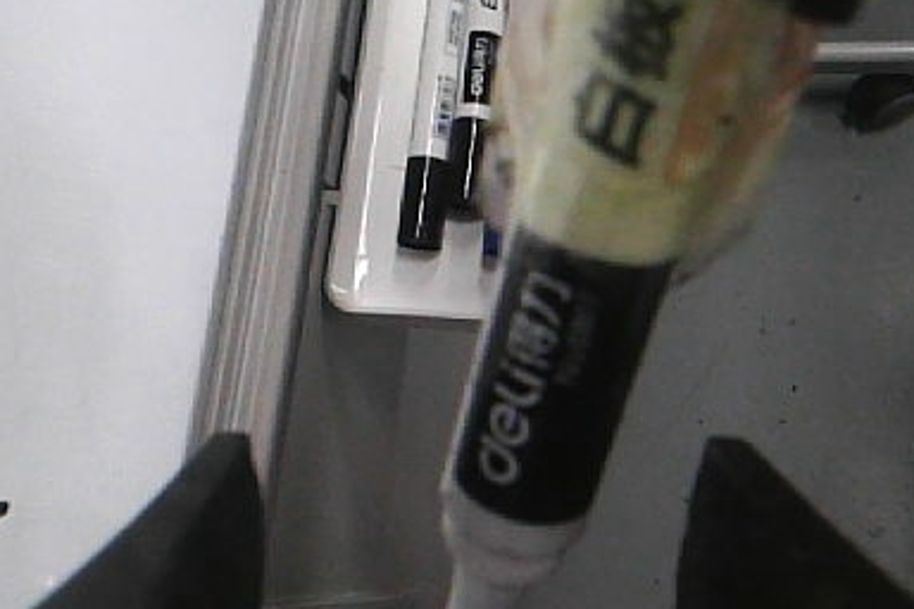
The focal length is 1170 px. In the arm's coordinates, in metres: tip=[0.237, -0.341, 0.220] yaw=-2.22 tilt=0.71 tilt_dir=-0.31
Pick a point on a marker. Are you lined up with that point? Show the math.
Marker: at (427, 184)
Spot straight below the gripper: (468, 519)
Gap right in the picture ≈ -0.085 m
Gap up in the picture ≈ 0.120 m
Picture right, in the arm's axes = (cos(yaw), sin(yaw)) = (cos(-2.22), sin(-2.22)) = (-0.605, -0.797)
Picture up, in the arm's axes = (-sin(yaw), cos(yaw)) = (0.797, -0.605)
Move = gap right × picture right + gap up × picture up = -0.085 × (-0.605, -0.797) + 0.120 × (0.797, -0.605) = (0.147, -0.005) m
New position = tip + move = (0.237, -0.341) + (0.147, -0.005) = (0.384, -0.346) m
Distance to move = √(0.147² + (-0.005)²) = 0.147 m
Lined up (within 0.02 m)? 0.147 ≥ 0.02, so no
